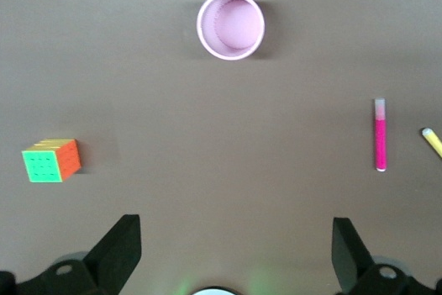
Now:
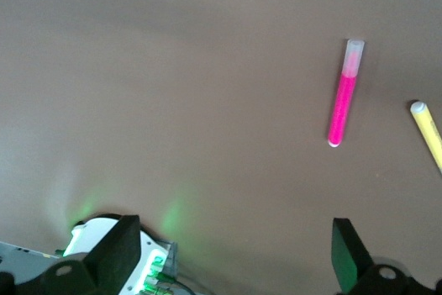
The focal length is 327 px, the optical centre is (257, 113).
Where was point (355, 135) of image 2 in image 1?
[393, 161]
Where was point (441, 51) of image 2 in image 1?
[428, 94]
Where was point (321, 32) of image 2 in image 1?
[358, 97]
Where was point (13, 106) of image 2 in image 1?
[144, 193]
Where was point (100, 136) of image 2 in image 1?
[209, 205]
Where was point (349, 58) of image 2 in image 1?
[378, 109]
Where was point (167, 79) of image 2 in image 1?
[264, 147]
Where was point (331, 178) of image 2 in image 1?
[385, 200]
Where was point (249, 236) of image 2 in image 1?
[330, 277]
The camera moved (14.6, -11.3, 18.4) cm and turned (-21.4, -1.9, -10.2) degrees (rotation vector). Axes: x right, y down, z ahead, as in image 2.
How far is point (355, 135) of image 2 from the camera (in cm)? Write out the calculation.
In image 1: (393, 161)
Lens distortion: small
Corrected for the turn = (393, 161) rotated by (21.4, 1.9, 10.2) degrees = (406, 63)
Disparity in y = 63 - 135 = -72 px
Pixels from centre = 63 - 113 = -50 px
Depth = (focal length × move down - pixels from centre × move ahead) / disparity = (327 × (-11.3) - (-50) × 18.4) / (-72) = (-3695.1 - (-920)) / (-72) = -2775.1 / (-72) = 38.5 cm
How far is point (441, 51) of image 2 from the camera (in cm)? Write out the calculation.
In image 1: (428, 94)
Lens distortion: small
Corrected for the turn = (428, 94) rotated by (21.4, 1.9, 10.2) degrees = (469, -2)
Disparity in y = -2 - 51 = -53 px
Pixels from centre = -2 - 113 = -115 px
Depth = (focal length × move down - pixels from centre × move ahead) / disparity = (327 × (-11.3) - (-115) × 18.4) / (-53) = (-3695.1 - (-2116)) / (-53) = -1579.1 / (-53) = 29.8 cm
